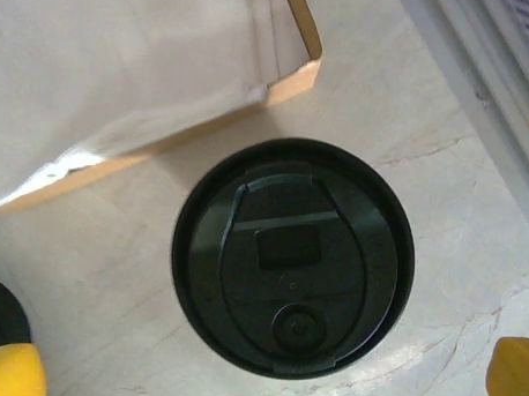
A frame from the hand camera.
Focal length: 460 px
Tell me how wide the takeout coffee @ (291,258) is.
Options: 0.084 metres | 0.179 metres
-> 0.084 metres
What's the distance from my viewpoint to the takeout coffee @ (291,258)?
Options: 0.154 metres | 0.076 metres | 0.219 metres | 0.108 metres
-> 0.154 metres
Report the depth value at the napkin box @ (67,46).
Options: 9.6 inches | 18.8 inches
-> 9.6 inches
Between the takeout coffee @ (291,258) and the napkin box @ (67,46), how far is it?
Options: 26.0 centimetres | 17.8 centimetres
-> 17.8 centimetres
